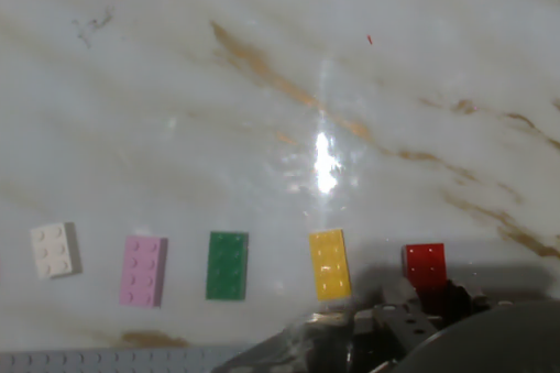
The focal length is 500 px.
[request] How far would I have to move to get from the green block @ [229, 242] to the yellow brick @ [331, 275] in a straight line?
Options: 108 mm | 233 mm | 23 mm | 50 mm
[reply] 50 mm
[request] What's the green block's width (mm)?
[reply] 17 mm.
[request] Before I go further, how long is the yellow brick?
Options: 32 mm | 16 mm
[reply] 32 mm
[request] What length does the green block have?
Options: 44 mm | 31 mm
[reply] 31 mm
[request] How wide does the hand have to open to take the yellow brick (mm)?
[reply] 15 mm.
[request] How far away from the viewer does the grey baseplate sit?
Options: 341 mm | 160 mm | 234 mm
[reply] 234 mm
